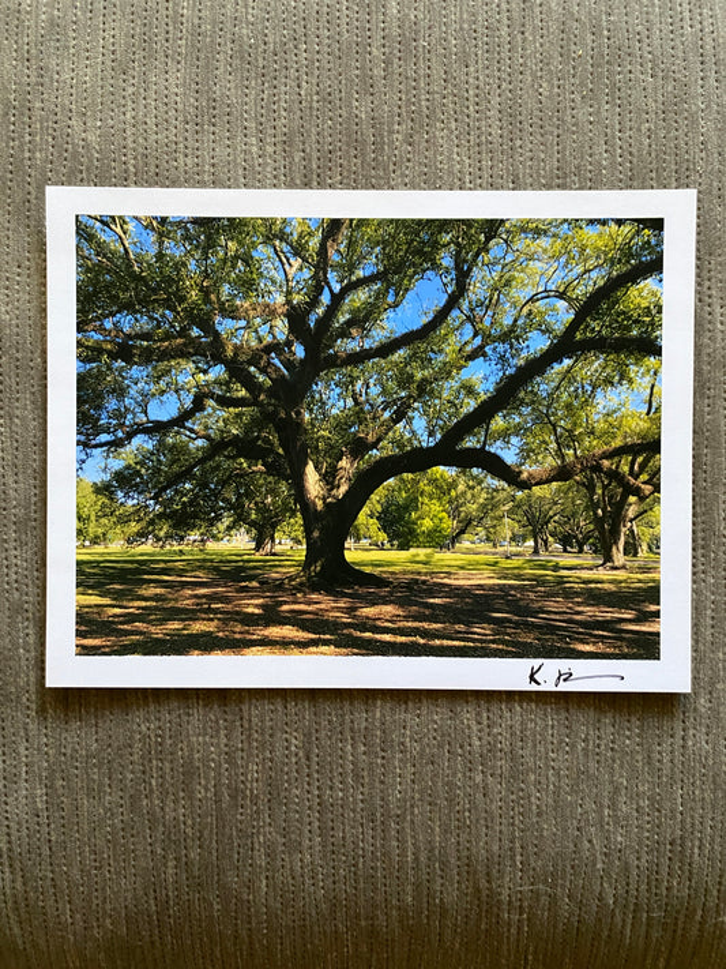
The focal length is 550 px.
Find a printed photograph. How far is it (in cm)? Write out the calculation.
Position in the image: (369, 435)
Opposite edges: (79, 431), (659, 439)
Apparent size = √((659 - 79)² + (439 - 431)²) = 580 px
Real size ≈ 25.0 cm
Depth = focal length × real size / apparent size = 550 × 25.0 / 580 = 23.7 cm
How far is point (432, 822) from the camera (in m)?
0.23
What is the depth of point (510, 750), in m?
0.24
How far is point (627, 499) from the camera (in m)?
0.24
